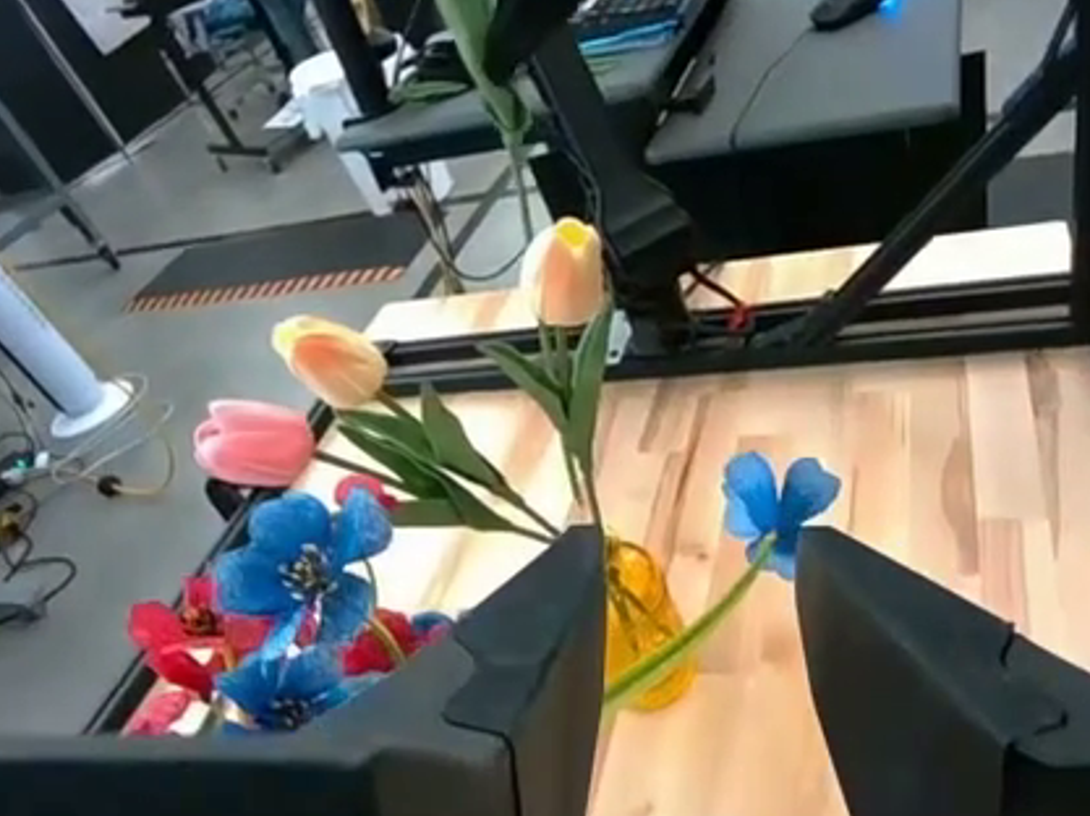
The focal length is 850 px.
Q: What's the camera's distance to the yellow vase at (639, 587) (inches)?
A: Seen from the camera, the yellow vase at (639, 587) lies at a depth of 19.4 inches.
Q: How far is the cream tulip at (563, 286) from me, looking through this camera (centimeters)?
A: The camera is separated from the cream tulip at (563, 286) by 32.7 centimeters.
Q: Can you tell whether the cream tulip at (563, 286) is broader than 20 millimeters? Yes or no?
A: Yes
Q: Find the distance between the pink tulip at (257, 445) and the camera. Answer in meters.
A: The camera sees the pink tulip at (257, 445) at a depth of 0.347 meters.
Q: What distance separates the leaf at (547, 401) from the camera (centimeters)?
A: The estimated depth of the leaf at (547, 401) from the camera is 39.2 centimeters.
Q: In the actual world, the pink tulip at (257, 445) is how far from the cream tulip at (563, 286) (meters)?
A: Taking depth into account, the pink tulip at (257, 445) and the cream tulip at (563, 286) are 0.143 meters apart.
